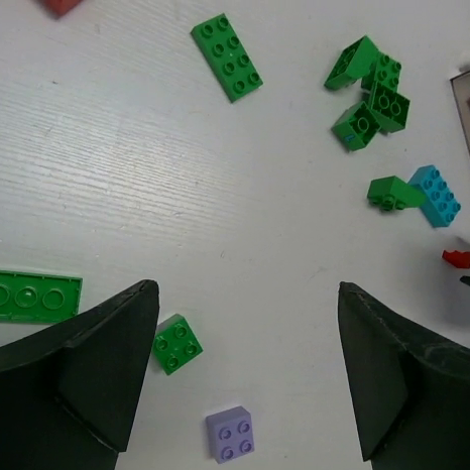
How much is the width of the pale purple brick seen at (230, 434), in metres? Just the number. 0.037
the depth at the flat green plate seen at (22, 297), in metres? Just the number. 0.254
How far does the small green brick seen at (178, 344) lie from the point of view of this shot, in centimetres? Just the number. 29.0
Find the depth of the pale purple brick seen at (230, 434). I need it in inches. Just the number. 12.1
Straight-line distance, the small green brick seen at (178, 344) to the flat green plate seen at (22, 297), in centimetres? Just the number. 10.7
